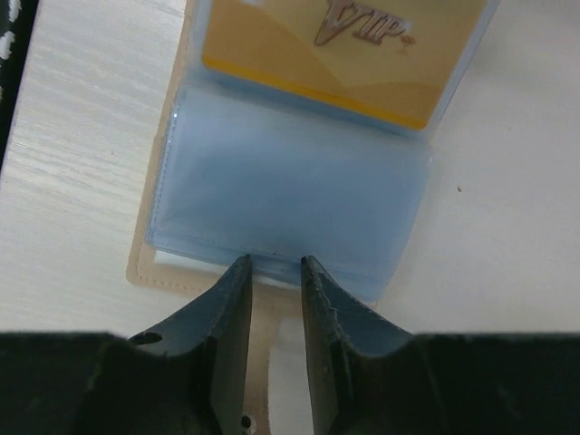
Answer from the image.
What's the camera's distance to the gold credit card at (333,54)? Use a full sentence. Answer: The depth of the gold credit card at (333,54) is 13.4 centimeters.
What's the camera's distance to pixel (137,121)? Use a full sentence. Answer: The depth of pixel (137,121) is 14.0 centimeters.
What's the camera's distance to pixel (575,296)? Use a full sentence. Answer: The depth of pixel (575,296) is 18.9 centimeters.
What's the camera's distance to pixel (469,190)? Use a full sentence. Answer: The depth of pixel (469,190) is 16.9 centimeters.
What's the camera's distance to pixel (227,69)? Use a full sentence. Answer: The depth of pixel (227,69) is 13.2 centimeters.
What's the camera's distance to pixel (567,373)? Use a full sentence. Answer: The depth of pixel (567,373) is 3.2 centimeters.
